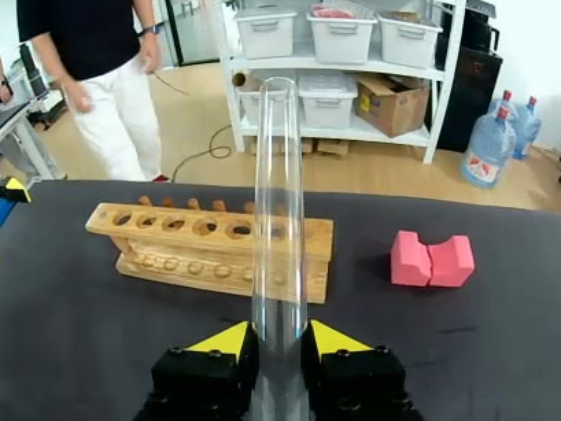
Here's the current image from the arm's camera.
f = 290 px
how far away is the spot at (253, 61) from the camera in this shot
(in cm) 130
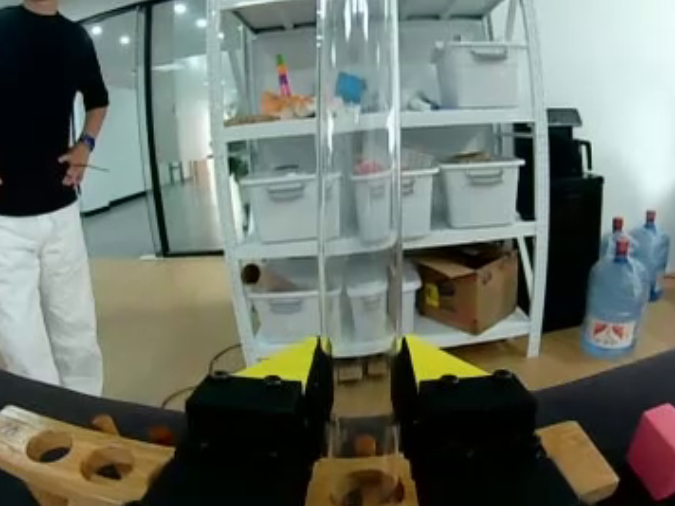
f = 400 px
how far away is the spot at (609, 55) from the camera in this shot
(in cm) 150
